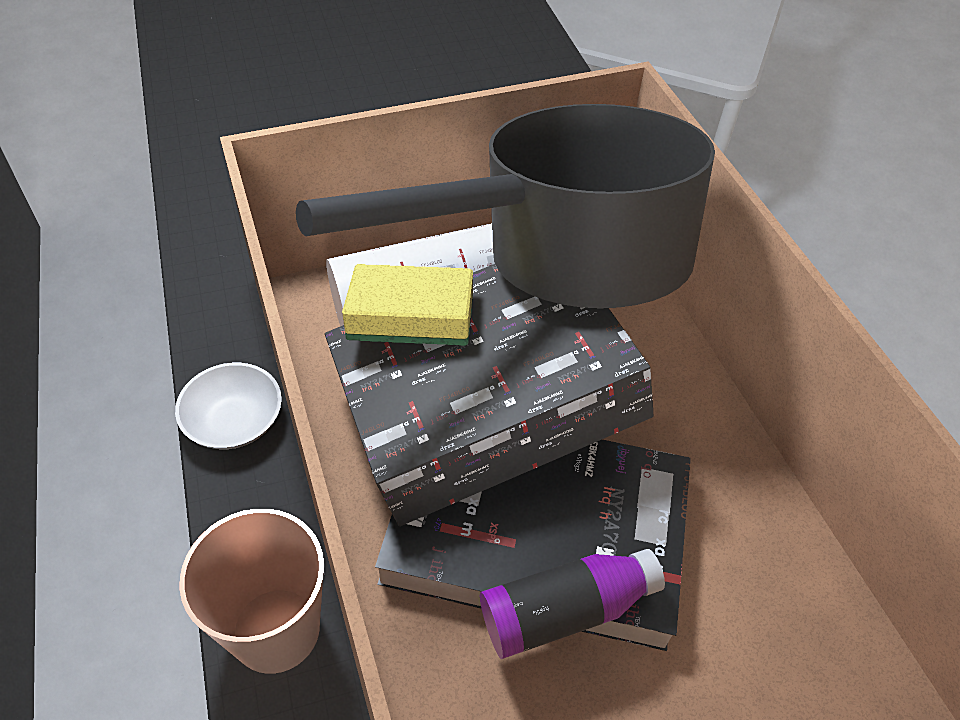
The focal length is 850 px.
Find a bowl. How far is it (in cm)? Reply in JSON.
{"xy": [228, 405], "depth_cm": 74.7}
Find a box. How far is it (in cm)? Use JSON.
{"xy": [489, 396], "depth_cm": 63.1}
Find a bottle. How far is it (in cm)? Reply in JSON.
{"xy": [567, 599], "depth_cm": 57.1}
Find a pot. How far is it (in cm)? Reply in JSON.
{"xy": [564, 223], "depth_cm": 60.3}
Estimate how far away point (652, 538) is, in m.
0.650
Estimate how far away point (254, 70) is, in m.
1.062
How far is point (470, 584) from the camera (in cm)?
62.2
